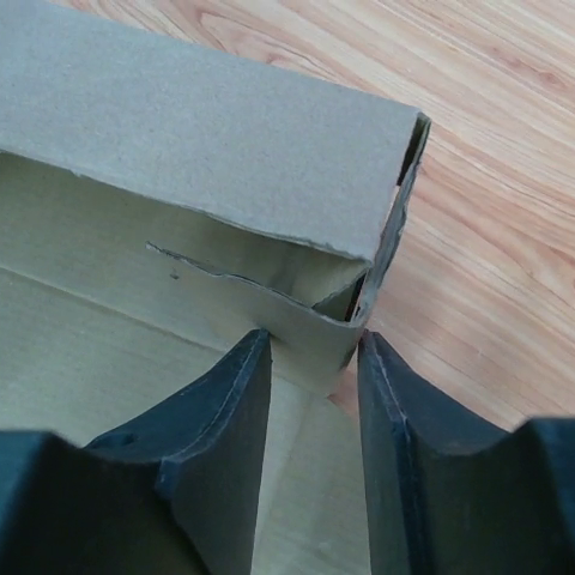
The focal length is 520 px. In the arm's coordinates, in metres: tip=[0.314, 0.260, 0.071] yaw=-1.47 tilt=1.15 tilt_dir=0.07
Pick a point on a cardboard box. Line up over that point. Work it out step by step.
Cardboard box: pixel (143, 188)
Where the gripper would land: (291, 346)
Error right in the image ≈ -0.033 m
Error up in the image ≈ 0.025 m
Image right, in the arm's axes = (cos(yaw), sin(yaw)) = (cos(-1.47), sin(-1.47)) = (0.101, -0.995)
Image up, in the arm's axes = (-sin(yaw), cos(yaw)) = (0.995, 0.101)
Move = error right · image right + error up · image up = -0.033 · (0.101, -0.995) + 0.025 · (0.995, 0.101) = (0.022, 0.035) m
New position = tip + move = (0.314, 0.260) + (0.022, 0.035) = (0.336, 0.295) m
Length of the move = √(0.022² + 0.035²) = 0.041 m
Lined up before the move (within 0.02 m)? 0.041 ≥ 0.02, so no
